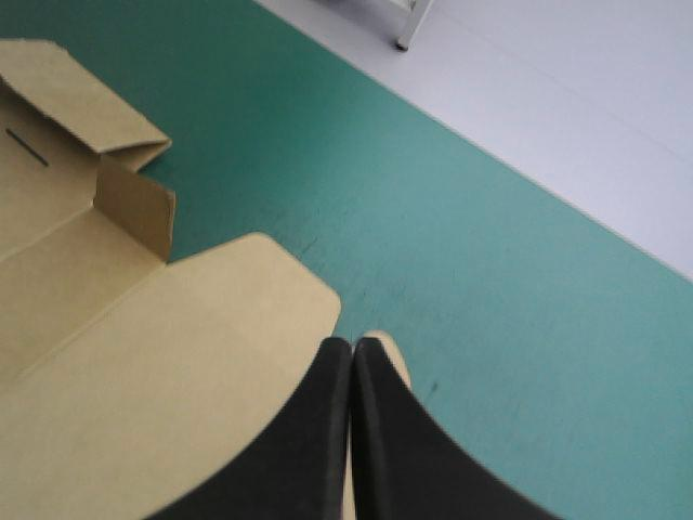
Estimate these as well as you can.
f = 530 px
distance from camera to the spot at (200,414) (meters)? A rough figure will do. 0.45m
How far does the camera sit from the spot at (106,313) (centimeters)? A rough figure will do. 47cm
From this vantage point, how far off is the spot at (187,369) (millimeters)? 468mm
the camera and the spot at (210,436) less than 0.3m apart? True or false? false
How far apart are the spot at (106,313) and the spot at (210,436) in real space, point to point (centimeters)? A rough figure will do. 14cm
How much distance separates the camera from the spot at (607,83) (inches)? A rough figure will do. 75in
